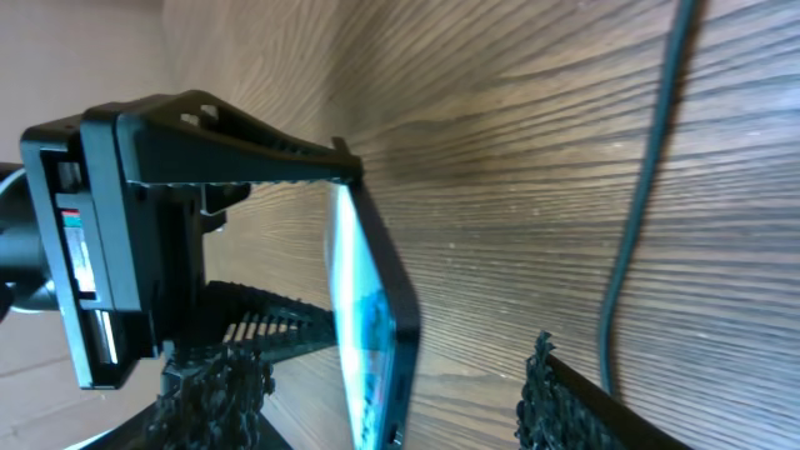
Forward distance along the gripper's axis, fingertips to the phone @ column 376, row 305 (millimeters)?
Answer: 12 millimeters
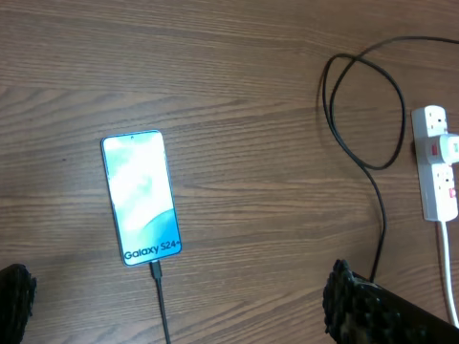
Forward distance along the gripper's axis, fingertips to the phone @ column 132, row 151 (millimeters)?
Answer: 281 millimeters
